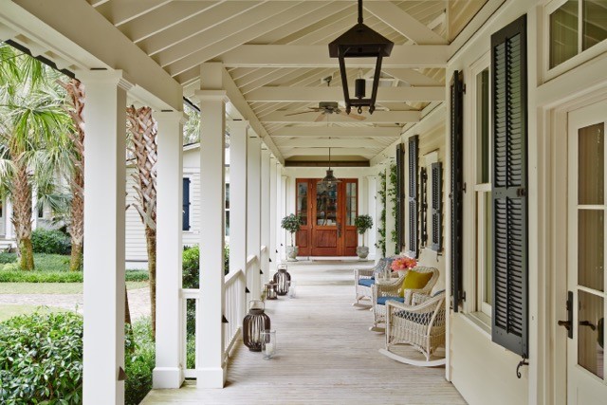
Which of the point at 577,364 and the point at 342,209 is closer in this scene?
the point at 577,364

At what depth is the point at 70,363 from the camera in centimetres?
394

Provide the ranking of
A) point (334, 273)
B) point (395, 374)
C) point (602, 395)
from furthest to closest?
point (334, 273), point (395, 374), point (602, 395)

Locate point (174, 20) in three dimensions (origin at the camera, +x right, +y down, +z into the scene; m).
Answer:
(-0.86, -1.20, 3.52)

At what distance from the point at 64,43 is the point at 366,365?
4432 millimetres

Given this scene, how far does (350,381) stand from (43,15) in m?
4.19

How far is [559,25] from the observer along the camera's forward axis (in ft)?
9.30

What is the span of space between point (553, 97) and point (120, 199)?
8.35 feet

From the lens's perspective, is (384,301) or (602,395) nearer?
(602,395)

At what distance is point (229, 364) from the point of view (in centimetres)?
577

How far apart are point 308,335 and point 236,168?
2.42m

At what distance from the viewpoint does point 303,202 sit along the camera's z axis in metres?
17.6

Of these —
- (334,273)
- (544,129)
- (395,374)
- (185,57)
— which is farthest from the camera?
(334,273)

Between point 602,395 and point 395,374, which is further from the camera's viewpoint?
point 395,374

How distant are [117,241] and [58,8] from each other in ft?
4.49

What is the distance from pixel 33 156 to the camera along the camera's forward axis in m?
11.3

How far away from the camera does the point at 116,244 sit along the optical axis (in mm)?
3203

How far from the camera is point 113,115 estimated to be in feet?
10.5

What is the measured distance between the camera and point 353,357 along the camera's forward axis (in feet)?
19.9

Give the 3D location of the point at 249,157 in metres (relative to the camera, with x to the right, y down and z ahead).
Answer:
(-0.89, -0.74, 8.84)

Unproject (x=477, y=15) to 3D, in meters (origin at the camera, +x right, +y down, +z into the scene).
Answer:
(1.34, -1.44, 4.09)

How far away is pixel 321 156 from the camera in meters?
16.4

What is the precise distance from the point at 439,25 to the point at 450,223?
3.02 m
